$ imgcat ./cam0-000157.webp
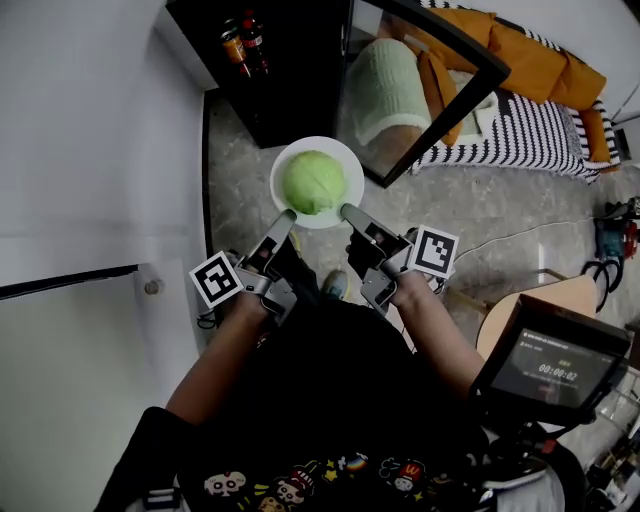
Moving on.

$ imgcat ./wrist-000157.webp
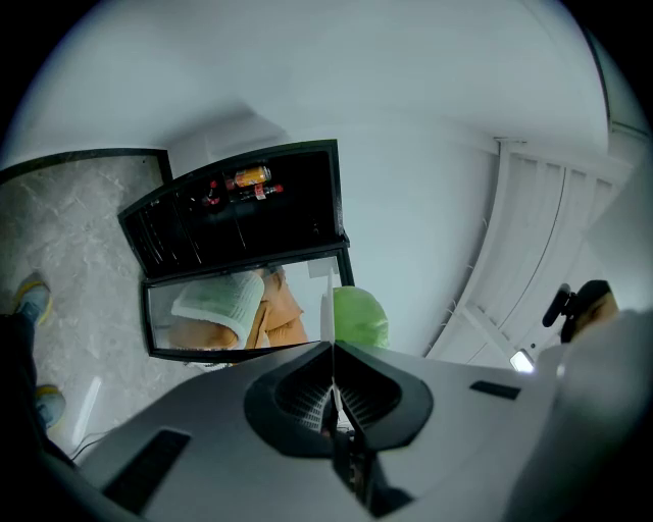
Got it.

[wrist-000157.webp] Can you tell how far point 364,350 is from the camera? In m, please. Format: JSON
{"answer_m": 0.082}
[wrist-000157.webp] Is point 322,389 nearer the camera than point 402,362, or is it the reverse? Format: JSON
{"answer": "point 402,362"}
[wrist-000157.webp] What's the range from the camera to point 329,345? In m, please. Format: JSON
{"answer_m": 0.096}
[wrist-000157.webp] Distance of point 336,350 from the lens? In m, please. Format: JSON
{"answer_m": 0.095}
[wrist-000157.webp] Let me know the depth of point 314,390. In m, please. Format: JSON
{"answer_m": 0.076}
